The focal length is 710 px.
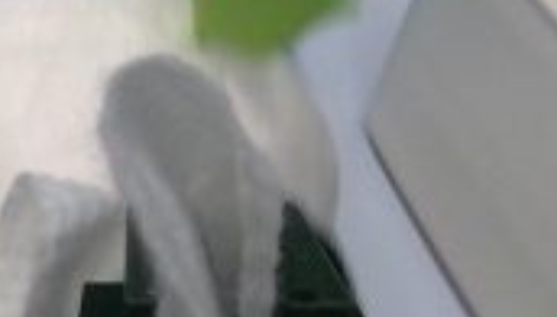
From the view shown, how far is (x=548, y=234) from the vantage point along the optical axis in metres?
0.311

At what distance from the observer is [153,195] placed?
9.3 centimetres

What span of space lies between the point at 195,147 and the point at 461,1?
26.3 centimetres

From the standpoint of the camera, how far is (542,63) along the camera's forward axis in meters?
0.299

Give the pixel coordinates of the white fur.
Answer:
(1, 127)

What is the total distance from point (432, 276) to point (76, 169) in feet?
1.009

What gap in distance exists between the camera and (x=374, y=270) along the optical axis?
373 mm

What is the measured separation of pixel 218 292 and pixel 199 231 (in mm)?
11

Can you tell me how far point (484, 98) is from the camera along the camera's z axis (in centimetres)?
33.4

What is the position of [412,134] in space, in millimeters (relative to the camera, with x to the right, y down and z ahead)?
(67, -12, 387)

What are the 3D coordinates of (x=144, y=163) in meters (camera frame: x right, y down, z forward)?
(-0.019, 0.001, 0.096)

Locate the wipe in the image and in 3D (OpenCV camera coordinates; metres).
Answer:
(202,218), at (-0.010, 0.008, 0.093)

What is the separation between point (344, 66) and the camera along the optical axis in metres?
0.476

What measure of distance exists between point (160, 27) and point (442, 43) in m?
0.257

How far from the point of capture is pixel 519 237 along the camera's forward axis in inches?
12.88

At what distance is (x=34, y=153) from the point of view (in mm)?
99
